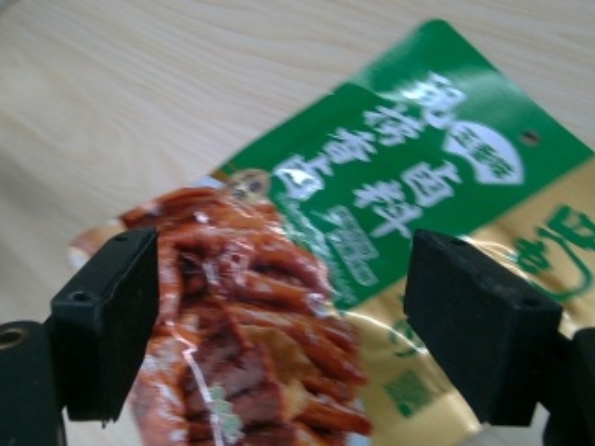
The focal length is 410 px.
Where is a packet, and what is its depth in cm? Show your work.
Location: (428, 149)
Edge pixels: (137, 419), (584, 145)
Span in the image = sqrt((584 - 137)^2 + (419 - 145)^2) = 524 px
Real span: about 22.8 cm
Distance = focal length * real span / span in the image = 410 * 22.8 / 524 = 17.8 cm
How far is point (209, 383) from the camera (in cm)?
16.4
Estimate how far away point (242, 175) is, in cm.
20.4
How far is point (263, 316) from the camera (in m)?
0.17
